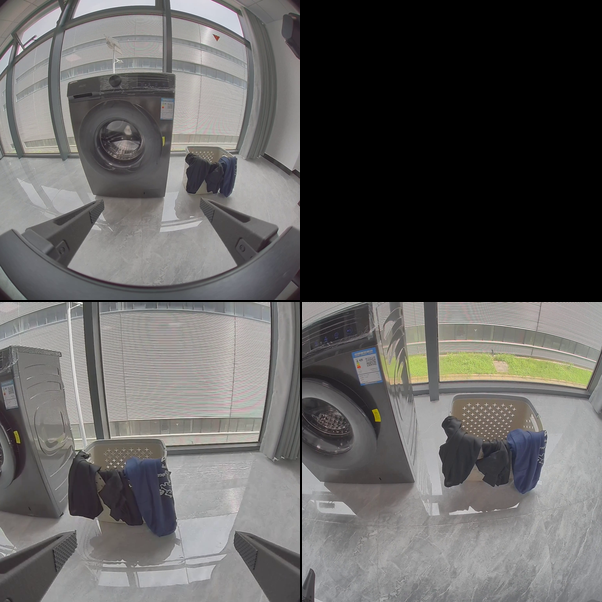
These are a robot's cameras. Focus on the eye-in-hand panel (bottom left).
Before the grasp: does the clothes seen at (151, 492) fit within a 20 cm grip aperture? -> yes
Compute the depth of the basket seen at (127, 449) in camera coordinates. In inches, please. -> Estimated at 34.8 in.
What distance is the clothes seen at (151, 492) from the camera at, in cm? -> Roughly 63.1 cm from the viewpoint.
